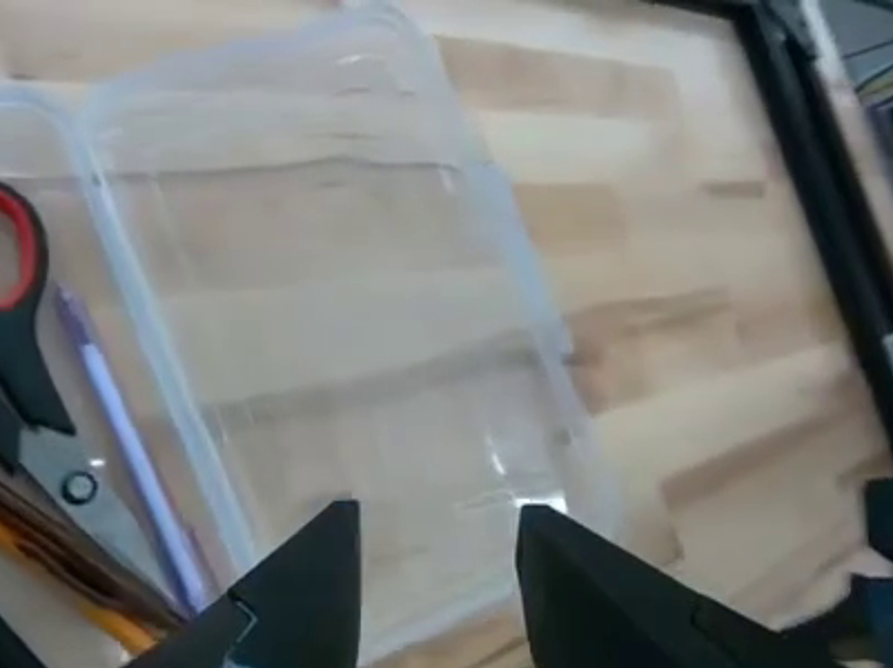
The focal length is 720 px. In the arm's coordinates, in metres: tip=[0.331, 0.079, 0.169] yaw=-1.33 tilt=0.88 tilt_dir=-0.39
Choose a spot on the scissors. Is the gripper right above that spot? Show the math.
Scissors: pixel (25, 433)
Spot straight below the gripper: (123, 595)
Error right in the picture ~ -0.036 m
Error up in the picture ~ 0.049 m
Picture right, in the arm's axes = (cos(yaw), sin(yaw)) = (cos(-1.33), sin(-1.33)) = (0.238, -0.971)
Picture up, in the arm's axes = (-sin(yaw), cos(yaw)) = (0.971, 0.238)
Move = error right * picture right + error up * picture up = -0.036 * (0.238, -0.971) + 0.049 * (0.971, 0.238) = (0.039, 0.047) m
Target = tip + move = (0.331, 0.079) + (0.039, 0.047) = (0.370, 0.126) m
Distance to move = sqrt(0.039**2 + 0.047**2) = 0.061 m
Lined up (within 0.02 m)? 0.061 >= 0.02, so no
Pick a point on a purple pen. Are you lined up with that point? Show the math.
Purple pen: pixel (179, 548)
Spot straight below the gripper: (123, 595)
Error right in the picture ~ 0.017 m
Error up in the picture ~ 0.016 m
Picture right, in the arm's axes = (cos(yaw), sin(yaw)) = (cos(-1.33), sin(-1.33)) = (0.238, -0.971)
Picture up, in the arm's axes = (-sin(yaw), cos(yaw)) = (0.971, 0.238)
Move = error right * picture right + error up * picture up = 0.017 * (0.238, -0.971) + 0.016 * (0.971, 0.238) = (0.020, -0.013) m
Target = tip + move = (0.331, 0.079) + (0.020, -0.013) = (0.351, 0.066) m
Distance to move = sqrt(0.020**2 + (-0.013)**2) = 0.024 m
Lined up (within 0.02 m)? 0.024 >= 0.02, so no
